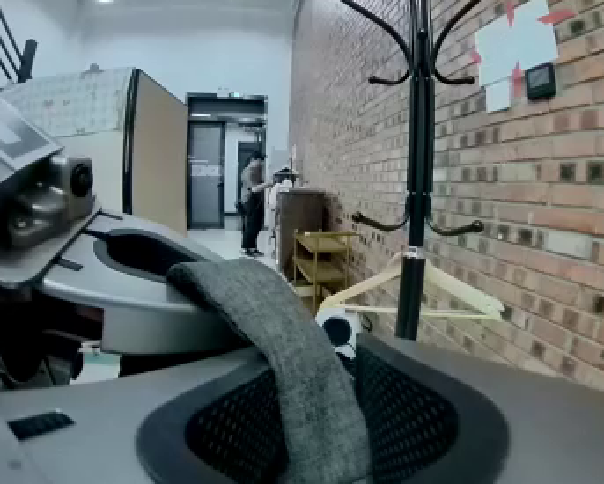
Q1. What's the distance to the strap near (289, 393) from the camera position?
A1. 0.10 m.

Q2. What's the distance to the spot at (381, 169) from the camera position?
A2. 1.40 m.

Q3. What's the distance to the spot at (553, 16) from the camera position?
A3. 0.35 m.

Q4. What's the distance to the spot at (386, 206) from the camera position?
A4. 1.37 m.

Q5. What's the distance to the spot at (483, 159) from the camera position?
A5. 0.70 m.

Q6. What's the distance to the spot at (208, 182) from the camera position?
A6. 4.91 m.

